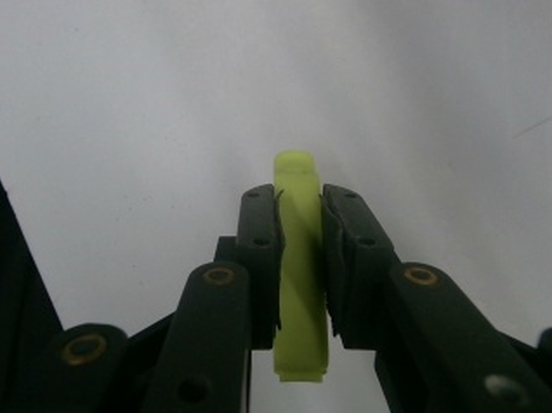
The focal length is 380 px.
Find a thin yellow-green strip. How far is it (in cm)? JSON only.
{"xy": [301, 261], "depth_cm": 9.6}
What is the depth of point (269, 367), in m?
0.159
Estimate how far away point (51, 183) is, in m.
0.176
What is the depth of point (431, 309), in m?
0.062
